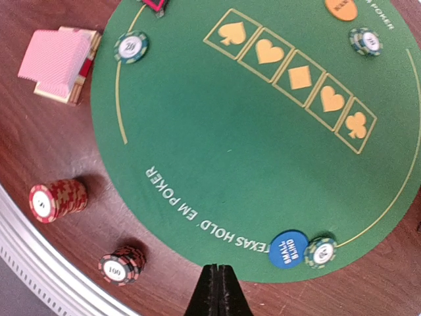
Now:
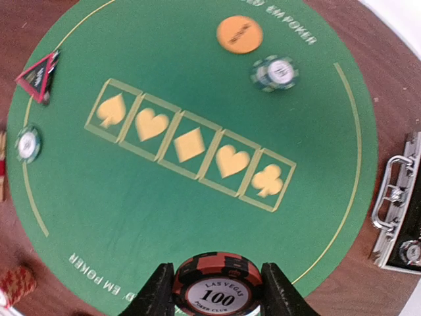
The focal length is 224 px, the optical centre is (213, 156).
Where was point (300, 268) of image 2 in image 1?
[368, 218]
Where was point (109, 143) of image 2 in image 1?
[227, 58]
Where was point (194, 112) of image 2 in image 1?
[304, 52]
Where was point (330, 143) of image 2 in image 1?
[401, 109]
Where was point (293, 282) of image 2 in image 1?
[360, 232]
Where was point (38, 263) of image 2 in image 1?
[99, 177]
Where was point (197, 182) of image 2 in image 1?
[303, 110]
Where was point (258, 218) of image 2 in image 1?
[345, 156]
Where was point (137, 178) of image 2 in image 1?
[249, 95]
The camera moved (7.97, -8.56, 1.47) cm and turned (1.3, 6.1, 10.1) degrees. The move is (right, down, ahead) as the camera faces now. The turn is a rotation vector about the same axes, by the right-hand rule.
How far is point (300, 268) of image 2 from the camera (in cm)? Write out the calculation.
Match in image 1: (368, 218)
Lens distortion: too large to triangulate
Depth by eye ≈ 23.8 cm
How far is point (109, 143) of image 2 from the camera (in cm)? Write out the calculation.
Match in image 1: (227, 58)
Lens distortion: too large to triangulate
Depth by eye ≈ 21.4 cm
